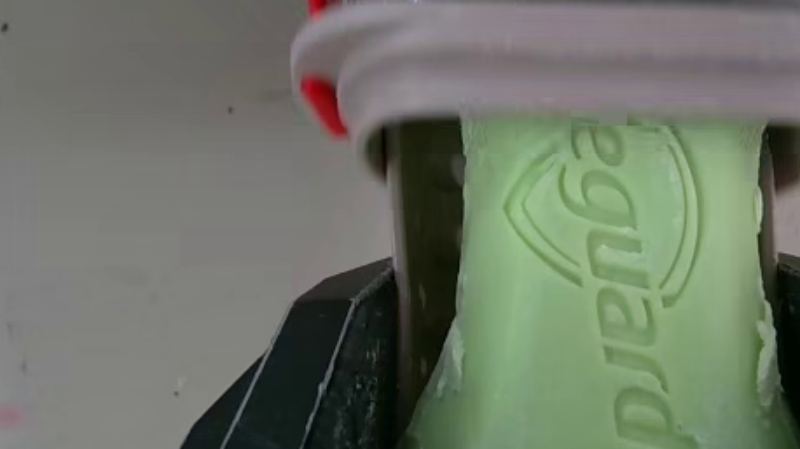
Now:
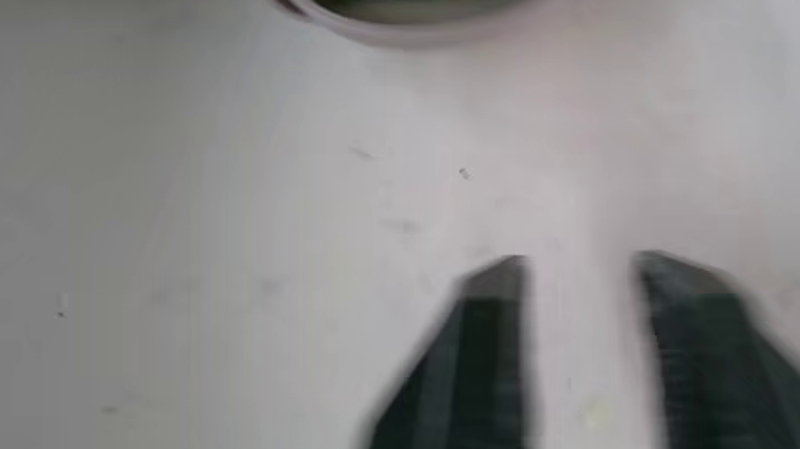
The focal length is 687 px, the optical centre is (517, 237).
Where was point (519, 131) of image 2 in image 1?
hidden
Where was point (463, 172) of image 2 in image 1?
hidden
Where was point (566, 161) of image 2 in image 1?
hidden
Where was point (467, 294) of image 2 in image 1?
on the gripper
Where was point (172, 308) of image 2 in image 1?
hidden
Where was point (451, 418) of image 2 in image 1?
on the gripper
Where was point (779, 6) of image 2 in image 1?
out of view
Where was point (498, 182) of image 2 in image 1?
hidden
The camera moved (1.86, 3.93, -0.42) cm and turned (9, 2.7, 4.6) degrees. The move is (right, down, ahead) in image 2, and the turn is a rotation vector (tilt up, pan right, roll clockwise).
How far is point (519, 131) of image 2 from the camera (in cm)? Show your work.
Same point in image 1: hidden, so can't triangulate
Depth by eye ≈ 14.2 cm
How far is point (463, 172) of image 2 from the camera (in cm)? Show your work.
Same point in image 1: hidden, so can't triangulate
Depth by eye ≈ 13.9 cm
